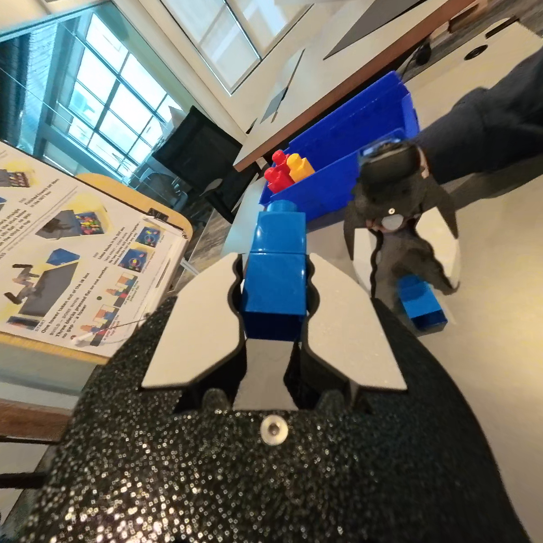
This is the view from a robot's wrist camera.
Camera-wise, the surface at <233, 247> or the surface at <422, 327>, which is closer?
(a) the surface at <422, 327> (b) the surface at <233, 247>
a
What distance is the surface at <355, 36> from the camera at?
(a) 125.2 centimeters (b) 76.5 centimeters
b
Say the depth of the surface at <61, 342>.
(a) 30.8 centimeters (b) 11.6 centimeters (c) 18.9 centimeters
a
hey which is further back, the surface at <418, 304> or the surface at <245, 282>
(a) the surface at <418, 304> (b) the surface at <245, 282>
a
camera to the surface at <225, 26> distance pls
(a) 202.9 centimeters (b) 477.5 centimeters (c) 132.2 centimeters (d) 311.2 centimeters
d
